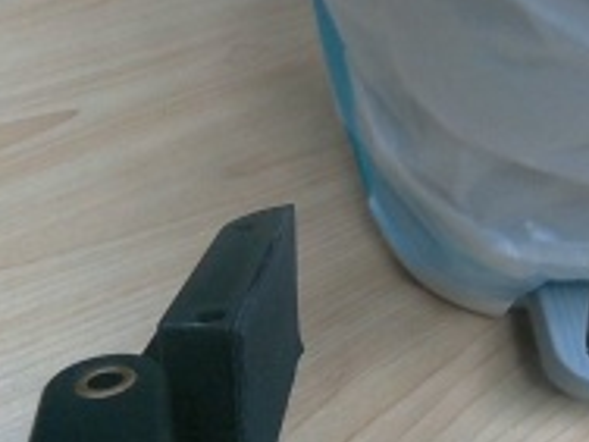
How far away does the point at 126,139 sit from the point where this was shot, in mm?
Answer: The camera is 261 mm from the point at 126,139.
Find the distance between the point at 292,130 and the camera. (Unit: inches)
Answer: The point at 292,130 sits about 10.6 in away.
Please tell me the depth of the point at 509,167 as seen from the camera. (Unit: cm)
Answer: Roughly 15.2 cm.
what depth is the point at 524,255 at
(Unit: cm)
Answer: Maybe 16.9 cm.
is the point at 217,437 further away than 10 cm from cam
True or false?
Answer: false
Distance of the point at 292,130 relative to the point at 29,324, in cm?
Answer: About 11.7 cm.
